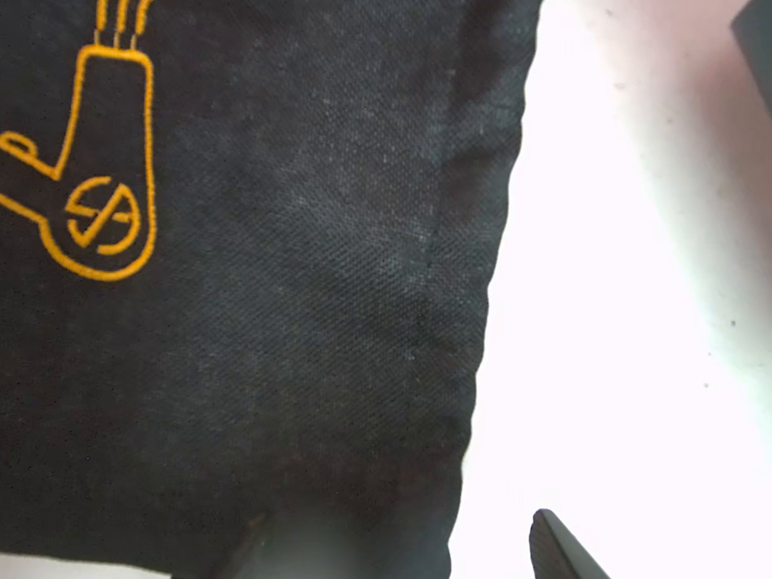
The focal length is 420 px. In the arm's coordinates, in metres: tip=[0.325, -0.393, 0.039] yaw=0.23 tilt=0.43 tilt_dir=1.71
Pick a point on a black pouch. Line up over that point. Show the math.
Black pouch: at (157, 165)
Spot straight below the gripper: (400, 483)
Offset right in the picture ≈ -0.062 m
Offset up in the picture ≈ 0.082 m
Picture right, in the arm's axes = (cos(yaw), sin(yaw)) = (cos(0.23), sin(0.23)) = (0.974, 0.228)
Picture up, in the arm's axes = (-sin(yaw), cos(yaw)) = (-0.228, 0.974)
Move = offset right × picture right + offset up × picture up = -0.062 × (0.974, 0.228) + 0.082 × (-0.228, 0.974) = (-0.079, 0.066) m
Target = tip + move = (0.325, -0.393) + (-0.079, 0.066) = (0.246, -0.327) m
Distance to move = √((-0.079)² + 0.066²) = 0.103 m
Lined up before the move (within 0.02 m)? 0.103 ≥ 0.02, so no
